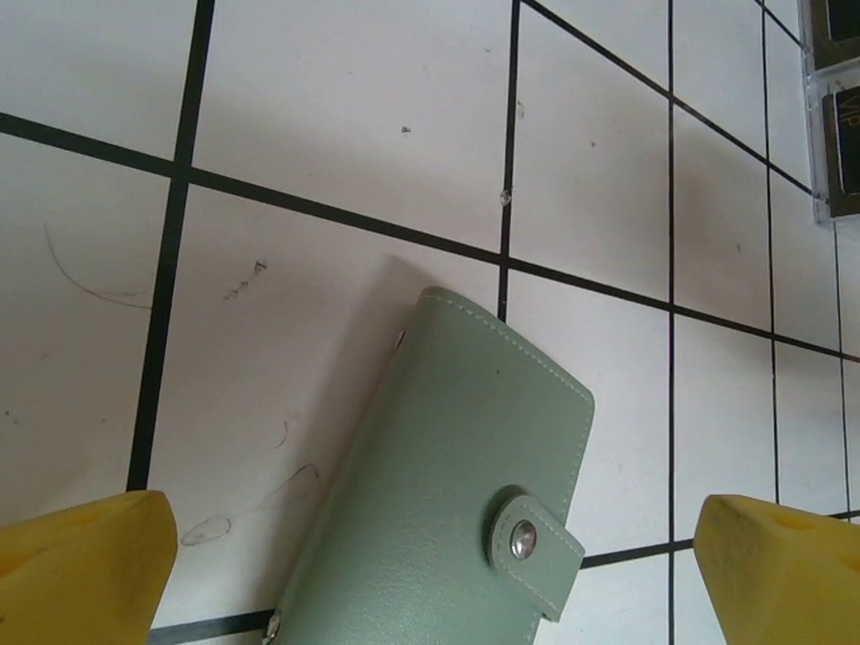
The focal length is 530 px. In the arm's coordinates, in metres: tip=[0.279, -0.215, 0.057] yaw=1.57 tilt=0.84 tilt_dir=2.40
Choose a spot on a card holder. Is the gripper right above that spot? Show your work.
Card holder: pixel (450, 504)
Spot straight below the gripper: (329, 486)
Gap right in the picture ≈ 0.028 m
Gap up in the picture ≈ -0.006 m
Picture right, in the arm's axes = (cos(yaw), sin(yaw)) = (cos(1.57), sin(1.57)) = (0.001, 1.000)
Picture up, in the arm's axes = (-sin(yaw), cos(yaw)) = (-1.000, 0.001)
Move = gap right * picture right + gap up * picture up = 0.028 * (0.001, 1.000) + (-0.006) * (-1.000, 0.001) = (0.006, 0.028) m
Goal = tip + move = (0.279, -0.215) + (0.006, 0.028) = (0.285, -0.187) m
Distance to move = sqrt(0.006^2 + 0.028^2) = 0.029 m
Lined up (within 0.02 m)? 0.029 >= 0.02, so no
